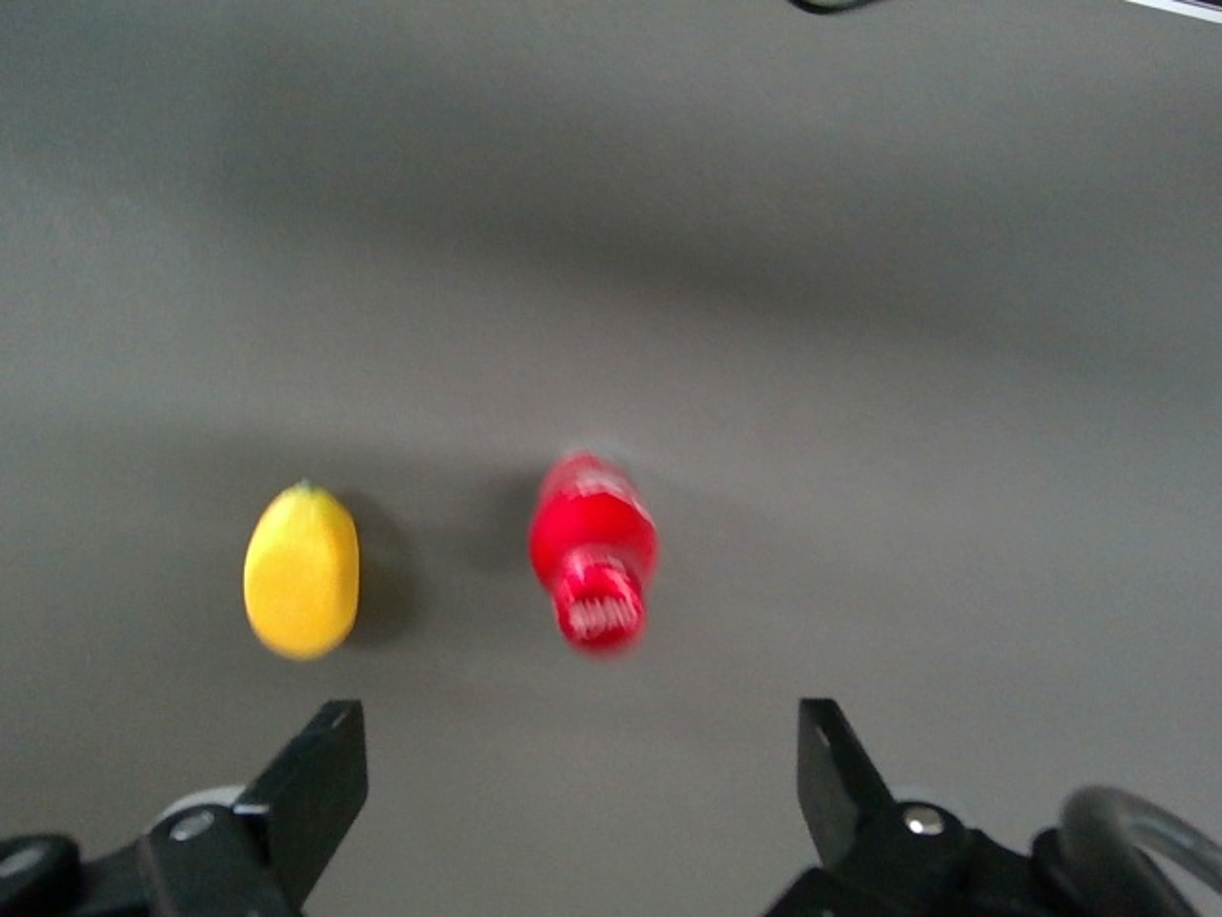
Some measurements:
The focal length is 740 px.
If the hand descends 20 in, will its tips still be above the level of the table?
No
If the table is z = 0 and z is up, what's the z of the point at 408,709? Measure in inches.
0.0
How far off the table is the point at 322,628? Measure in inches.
1.6
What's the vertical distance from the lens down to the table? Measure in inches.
15.5
